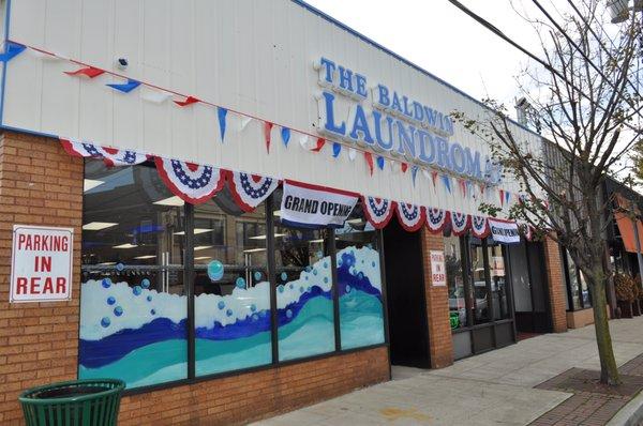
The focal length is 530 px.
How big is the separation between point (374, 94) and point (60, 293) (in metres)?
6.08

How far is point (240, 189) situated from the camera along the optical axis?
6.46m

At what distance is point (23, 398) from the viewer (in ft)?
11.4

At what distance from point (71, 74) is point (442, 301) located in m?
7.35

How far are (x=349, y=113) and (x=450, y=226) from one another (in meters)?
3.32

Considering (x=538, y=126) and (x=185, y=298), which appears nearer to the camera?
(x=185, y=298)

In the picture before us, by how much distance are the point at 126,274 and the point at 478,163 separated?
8807 mm

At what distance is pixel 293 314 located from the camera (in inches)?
283

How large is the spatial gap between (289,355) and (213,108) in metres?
3.32

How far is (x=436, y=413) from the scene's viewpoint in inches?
259

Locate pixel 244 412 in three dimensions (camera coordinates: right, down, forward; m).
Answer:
(-0.90, 2.36, 6.29)

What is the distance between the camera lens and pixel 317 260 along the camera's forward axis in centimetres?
782

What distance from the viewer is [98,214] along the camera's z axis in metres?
5.35

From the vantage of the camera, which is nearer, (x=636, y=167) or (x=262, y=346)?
(x=262, y=346)

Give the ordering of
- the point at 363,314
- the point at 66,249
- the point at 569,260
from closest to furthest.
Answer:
1. the point at 66,249
2. the point at 363,314
3. the point at 569,260

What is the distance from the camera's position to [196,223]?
6.27 meters

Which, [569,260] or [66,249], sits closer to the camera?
[66,249]

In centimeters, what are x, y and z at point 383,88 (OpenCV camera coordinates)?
(108, -219, 936)

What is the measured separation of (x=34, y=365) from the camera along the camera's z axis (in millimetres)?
4582

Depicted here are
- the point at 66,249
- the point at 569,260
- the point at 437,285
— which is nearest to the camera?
the point at 66,249

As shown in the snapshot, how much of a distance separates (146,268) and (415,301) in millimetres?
5635

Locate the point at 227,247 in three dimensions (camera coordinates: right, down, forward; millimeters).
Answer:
(-1148, 426, 6531)

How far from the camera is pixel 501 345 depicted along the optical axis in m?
11.9
